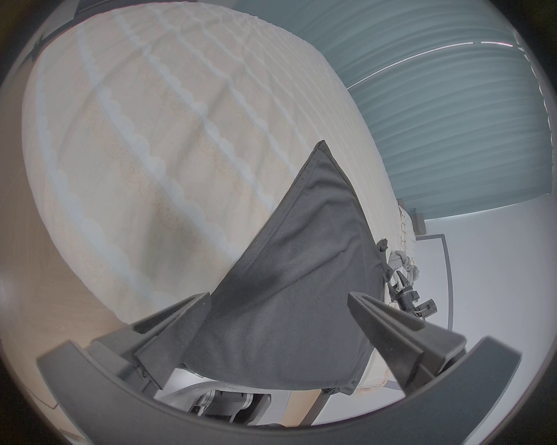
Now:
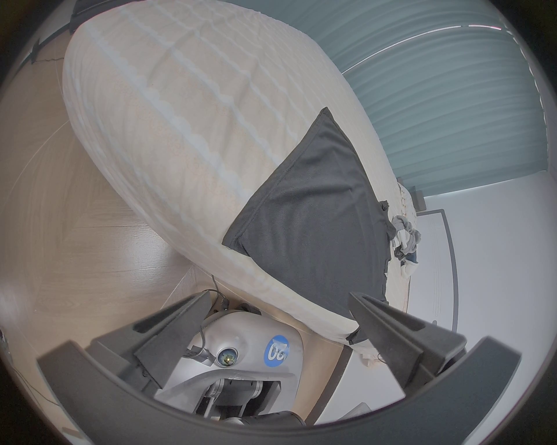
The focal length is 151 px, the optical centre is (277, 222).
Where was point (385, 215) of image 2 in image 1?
[383, 256]
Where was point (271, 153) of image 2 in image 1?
[225, 244]
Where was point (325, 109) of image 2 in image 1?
[322, 142]
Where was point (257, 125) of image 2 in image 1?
[204, 203]
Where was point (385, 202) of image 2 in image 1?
[384, 241]
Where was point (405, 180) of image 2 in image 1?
[406, 202]
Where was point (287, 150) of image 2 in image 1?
[252, 230]
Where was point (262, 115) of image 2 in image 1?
[217, 179]
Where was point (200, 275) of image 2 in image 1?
hidden
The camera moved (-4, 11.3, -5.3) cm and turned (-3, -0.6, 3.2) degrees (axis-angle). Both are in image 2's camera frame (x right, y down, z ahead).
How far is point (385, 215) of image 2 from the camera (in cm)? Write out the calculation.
Match in image 1: (383, 256)
Lens distortion: too large to triangulate
Estimated depth ≈ 54.9 cm
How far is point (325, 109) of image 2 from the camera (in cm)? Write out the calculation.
Match in image 1: (322, 142)
Lens distortion: too large to triangulate
Estimated depth ≈ 33.1 cm
